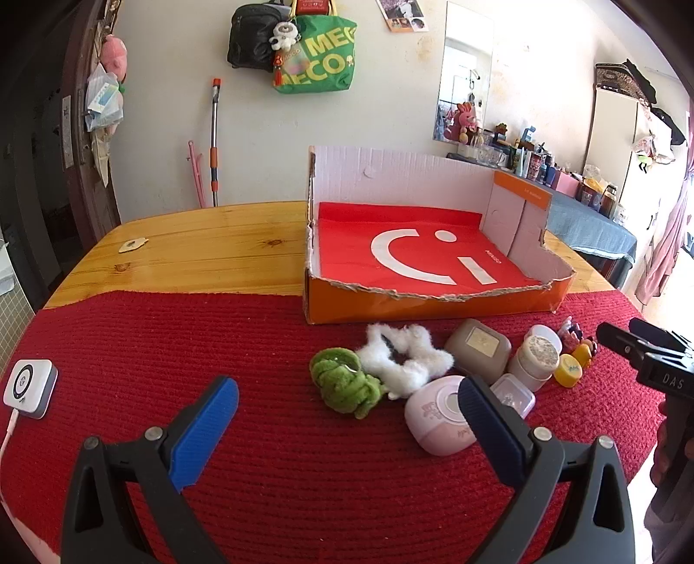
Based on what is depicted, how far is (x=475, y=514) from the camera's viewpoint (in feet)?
0.317

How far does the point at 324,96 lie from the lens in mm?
928

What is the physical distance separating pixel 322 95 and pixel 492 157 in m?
0.870

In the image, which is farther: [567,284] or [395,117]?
[395,117]

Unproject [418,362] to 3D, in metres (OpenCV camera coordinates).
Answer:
(0.045, 0.039, 0.162)

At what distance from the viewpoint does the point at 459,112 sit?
1.011 m

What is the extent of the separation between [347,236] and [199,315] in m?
0.199

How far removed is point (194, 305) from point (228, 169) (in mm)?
1151

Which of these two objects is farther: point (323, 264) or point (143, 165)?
point (143, 165)

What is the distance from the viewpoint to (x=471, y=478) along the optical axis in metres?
0.114

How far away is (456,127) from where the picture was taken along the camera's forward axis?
107.0 centimetres

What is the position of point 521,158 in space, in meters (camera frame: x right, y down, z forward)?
(0.892, -0.732, 1.005)

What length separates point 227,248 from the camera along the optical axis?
0.302m

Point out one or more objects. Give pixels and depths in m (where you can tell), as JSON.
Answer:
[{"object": "white fluffy scrunchie", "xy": [406, 358]}, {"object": "green scrunchie", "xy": [344, 384], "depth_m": 0.137}, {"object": "orange cardboard box", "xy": [425, 303], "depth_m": 0.180}, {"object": "brown case", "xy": [476, 349], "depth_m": 0.169}, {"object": "cable", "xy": [11, 422]}, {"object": "pink round case", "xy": [438, 416], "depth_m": 0.125}]

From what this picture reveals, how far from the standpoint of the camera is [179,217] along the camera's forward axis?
1.279 ft

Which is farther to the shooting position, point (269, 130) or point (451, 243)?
point (269, 130)

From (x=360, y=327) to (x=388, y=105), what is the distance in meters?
1.232

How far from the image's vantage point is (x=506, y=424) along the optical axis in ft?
0.217
